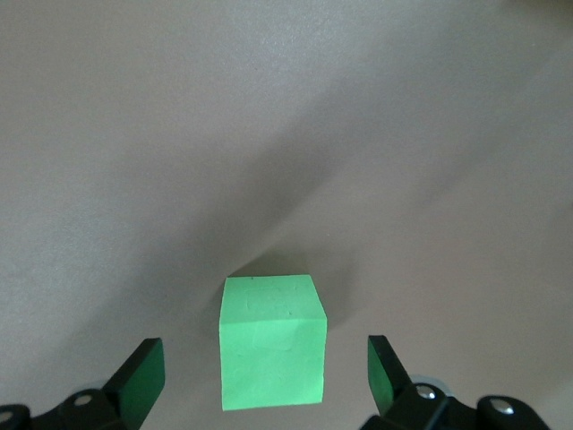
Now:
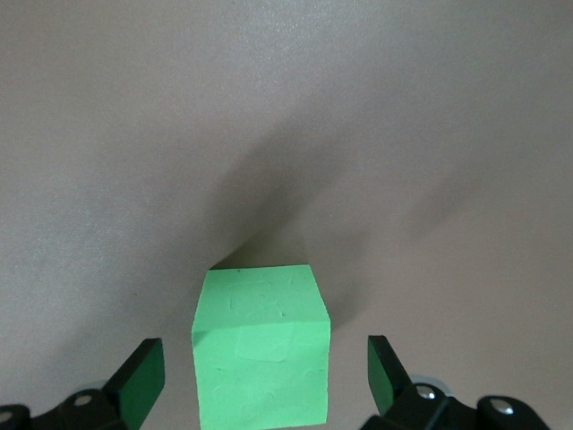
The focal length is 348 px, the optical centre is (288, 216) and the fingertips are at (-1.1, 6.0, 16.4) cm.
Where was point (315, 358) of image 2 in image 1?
[314, 349]
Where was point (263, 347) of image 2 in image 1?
[274, 338]
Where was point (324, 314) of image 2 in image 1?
[322, 314]
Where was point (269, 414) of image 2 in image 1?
[277, 393]
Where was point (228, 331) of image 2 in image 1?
[248, 324]
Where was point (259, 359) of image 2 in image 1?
[270, 348]
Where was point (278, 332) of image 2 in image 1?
[286, 327]
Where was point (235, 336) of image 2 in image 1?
[253, 329]
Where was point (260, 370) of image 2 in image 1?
[271, 357]
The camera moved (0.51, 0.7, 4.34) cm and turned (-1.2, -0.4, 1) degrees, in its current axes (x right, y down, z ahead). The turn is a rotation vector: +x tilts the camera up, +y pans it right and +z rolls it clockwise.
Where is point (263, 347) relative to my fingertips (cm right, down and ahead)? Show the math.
Same point in image 1: (274, 338)
Lens distortion: small
Corrected for the turn = (274, 338) rotated by (1.2, 0.4, -1) degrees = (279, 330)
Disparity in y = 330 - 347 = -17 px
Pixels from centre = 330 - 216 = 114 px
Depth = (focal length * move down - pixels from centre * move ahead) / disparity = (348 * 0.7 - 114 * 4.34) / (-17) = (243.6 - 494.76) / (-17) = -251.16 / (-17) = 14.8 cm
Right of the camera = (x - centre x) * depth / focal length = (263 - 288) * 14.8 / 348 = -1.1 cm
Down from the camera = (y - centre y) * depth / focal length = (347 - 216) * 14.8 / 348 = 5.6 cm
From the fingertips = (right, down, depth) - fingertips = (-1.1, 5.6, 14.8) - (-1.1, 6.0, 16.4) = (0.0, -0.4, -1.6) cm
Between the fingers? yes
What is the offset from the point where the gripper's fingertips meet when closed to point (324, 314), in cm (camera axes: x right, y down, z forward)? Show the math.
Same point in image 1: (322, 314)
Lens distortion: small
Corrected for the turn = (322, 314) rotated by (1.2, 0.4, -1) degrees = (326, 306)
Disparity in y = 306 - 314 = -8 px, too small to triangulate
Depth ~ 15.5 cm
Right of the camera = (x - centre x) * depth / focal length = (324 - 288) * 15.5 / 348 = 1.6 cm
Down from the camera = (y - centre y) * depth / focal length = (314 - 216) * 15.5 / 348 = 4.4 cm
From the fingertips = (right, down, depth) - fingertips = (1.6, 4.4, 15.5) - (-1.1, 6.0, 16.4) = (2.7, -1.6, -0.9) cm
Between the fingers? maybe
